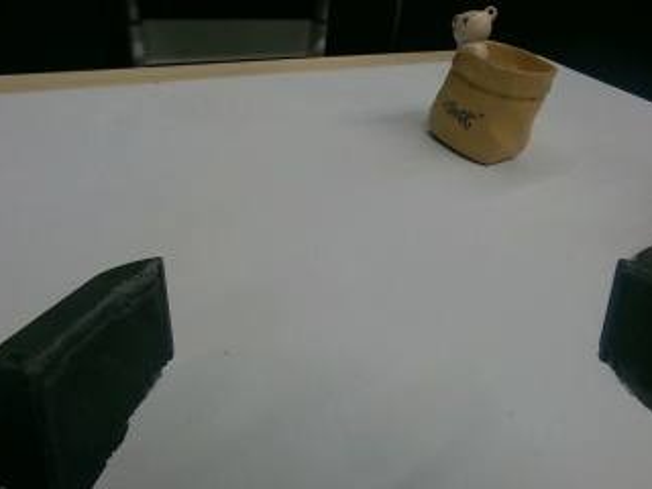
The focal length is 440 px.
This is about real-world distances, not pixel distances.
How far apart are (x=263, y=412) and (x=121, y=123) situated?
258mm

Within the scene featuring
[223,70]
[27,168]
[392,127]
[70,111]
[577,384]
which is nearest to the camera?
[577,384]

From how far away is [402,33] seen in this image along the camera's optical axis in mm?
1613

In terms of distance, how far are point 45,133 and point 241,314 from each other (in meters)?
0.21

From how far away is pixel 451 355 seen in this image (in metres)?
0.20

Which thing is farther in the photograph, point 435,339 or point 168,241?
point 168,241

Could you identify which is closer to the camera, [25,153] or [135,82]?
[25,153]

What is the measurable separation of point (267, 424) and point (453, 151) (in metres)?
0.28

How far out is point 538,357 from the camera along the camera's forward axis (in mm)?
206

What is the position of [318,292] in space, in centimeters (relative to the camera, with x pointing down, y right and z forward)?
(2.4, -0.3, 22.2)

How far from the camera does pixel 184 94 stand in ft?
1.26

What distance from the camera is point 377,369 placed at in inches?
7.48

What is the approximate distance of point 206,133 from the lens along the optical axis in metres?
0.34

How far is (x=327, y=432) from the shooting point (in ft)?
0.54

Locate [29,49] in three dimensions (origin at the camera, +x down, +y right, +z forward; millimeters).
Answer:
(-528, -802, 1219)

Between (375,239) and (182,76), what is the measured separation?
273 millimetres

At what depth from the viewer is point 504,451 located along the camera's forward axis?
16.8 cm

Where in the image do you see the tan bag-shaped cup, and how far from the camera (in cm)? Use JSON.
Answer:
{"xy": [492, 100], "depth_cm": 32.4}
